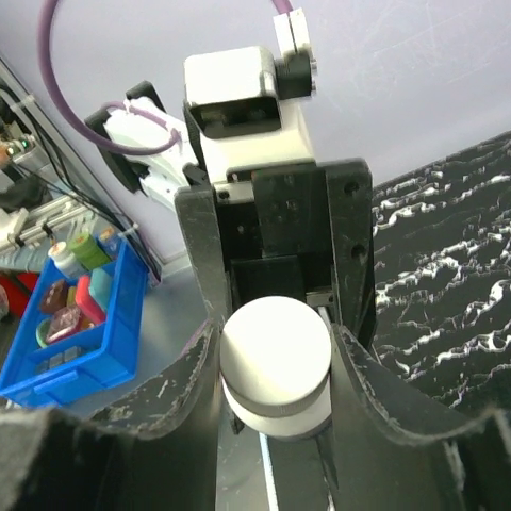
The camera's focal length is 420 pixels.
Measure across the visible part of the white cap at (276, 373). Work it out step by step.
Real span ≈ 5.1 cm
Edges: (276, 296), (276, 437)
Span in pixels = 437 − 296 = 141 px
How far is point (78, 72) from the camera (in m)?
0.607
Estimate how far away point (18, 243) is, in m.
1.113
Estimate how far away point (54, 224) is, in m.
1.101
